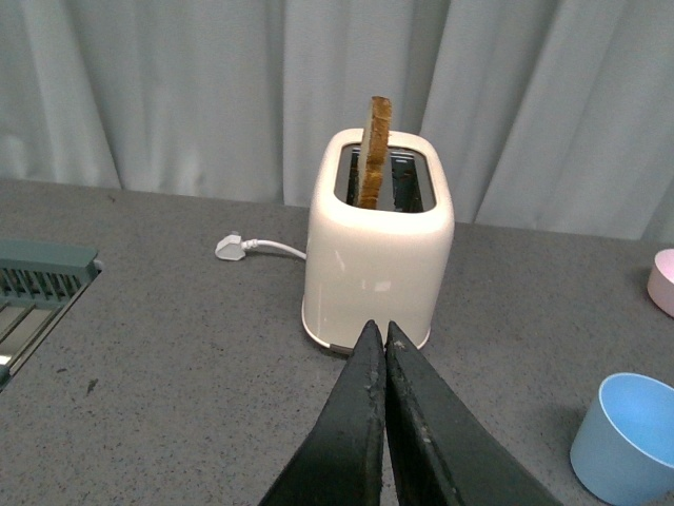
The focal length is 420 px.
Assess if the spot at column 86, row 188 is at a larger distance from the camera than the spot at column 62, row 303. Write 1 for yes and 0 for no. 1
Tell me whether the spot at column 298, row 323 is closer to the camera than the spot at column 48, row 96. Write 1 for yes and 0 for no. 1
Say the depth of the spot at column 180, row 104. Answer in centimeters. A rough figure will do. 61 cm
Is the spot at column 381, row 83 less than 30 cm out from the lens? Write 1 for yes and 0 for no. 0
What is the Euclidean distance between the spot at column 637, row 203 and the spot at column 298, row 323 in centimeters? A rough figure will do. 55 cm
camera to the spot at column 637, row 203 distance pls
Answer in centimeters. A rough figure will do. 63 cm
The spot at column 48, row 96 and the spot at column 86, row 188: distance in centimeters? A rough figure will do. 15 cm
